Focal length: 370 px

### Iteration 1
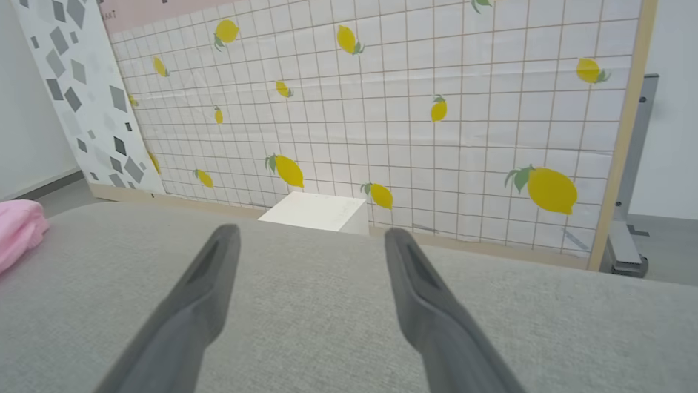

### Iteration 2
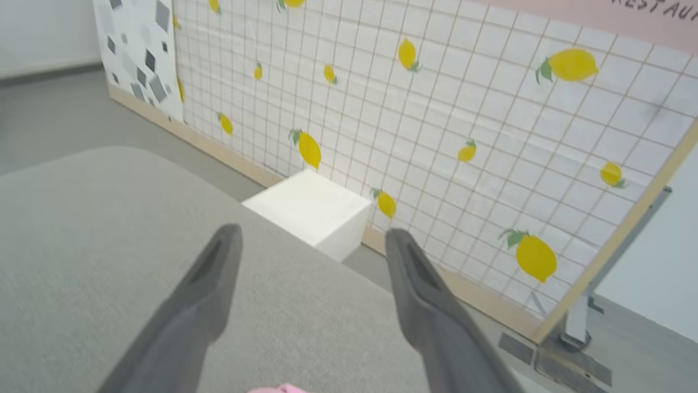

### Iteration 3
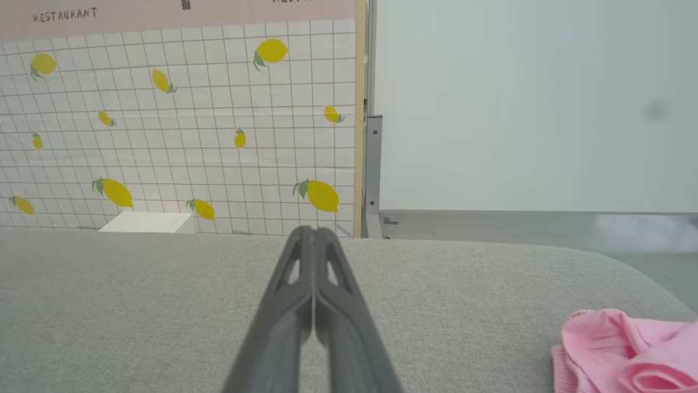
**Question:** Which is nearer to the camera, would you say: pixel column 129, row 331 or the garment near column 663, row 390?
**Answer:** the garment near column 663, row 390

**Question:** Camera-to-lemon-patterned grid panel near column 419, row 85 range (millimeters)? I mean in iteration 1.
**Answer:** 733 mm

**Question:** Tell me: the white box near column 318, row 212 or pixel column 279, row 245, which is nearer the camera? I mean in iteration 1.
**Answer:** pixel column 279, row 245

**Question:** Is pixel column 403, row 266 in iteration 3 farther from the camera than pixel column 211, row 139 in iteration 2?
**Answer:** no

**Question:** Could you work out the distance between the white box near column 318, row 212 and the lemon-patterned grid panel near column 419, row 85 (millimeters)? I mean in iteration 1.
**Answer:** 351 mm

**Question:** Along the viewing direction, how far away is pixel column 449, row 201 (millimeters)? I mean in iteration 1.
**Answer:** 811 mm

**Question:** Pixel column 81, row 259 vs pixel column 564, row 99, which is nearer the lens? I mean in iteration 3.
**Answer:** pixel column 81, row 259

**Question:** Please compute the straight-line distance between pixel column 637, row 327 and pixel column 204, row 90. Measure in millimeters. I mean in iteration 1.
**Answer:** 993 mm

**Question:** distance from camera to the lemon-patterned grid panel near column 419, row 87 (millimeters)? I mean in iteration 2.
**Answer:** 780 mm

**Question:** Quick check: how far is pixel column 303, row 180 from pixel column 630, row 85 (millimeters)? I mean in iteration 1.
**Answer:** 662 mm

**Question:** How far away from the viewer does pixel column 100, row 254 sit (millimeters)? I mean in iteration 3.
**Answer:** 400 mm

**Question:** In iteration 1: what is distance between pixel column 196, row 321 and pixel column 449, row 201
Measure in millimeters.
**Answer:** 773 mm

